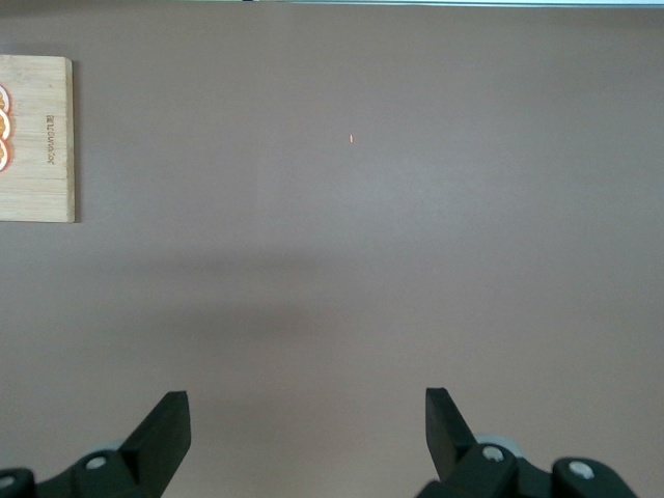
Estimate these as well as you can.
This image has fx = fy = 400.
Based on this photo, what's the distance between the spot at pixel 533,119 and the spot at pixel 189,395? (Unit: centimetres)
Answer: 66.9
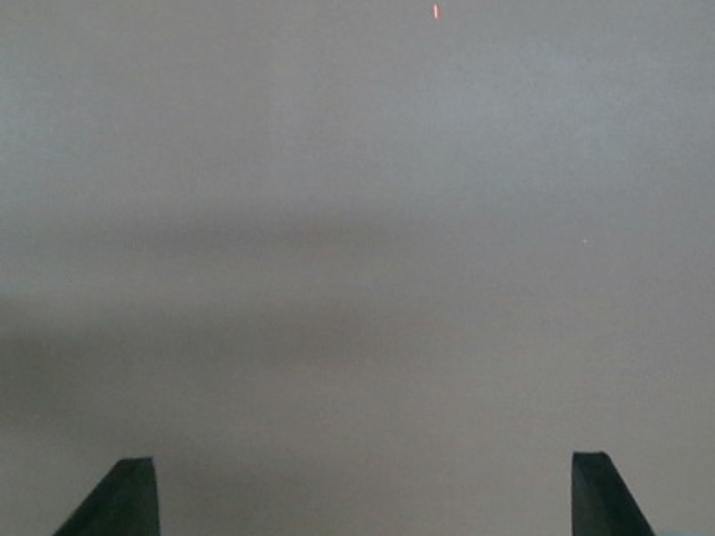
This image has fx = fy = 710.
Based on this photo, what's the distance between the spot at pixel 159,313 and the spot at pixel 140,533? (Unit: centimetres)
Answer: 50.1
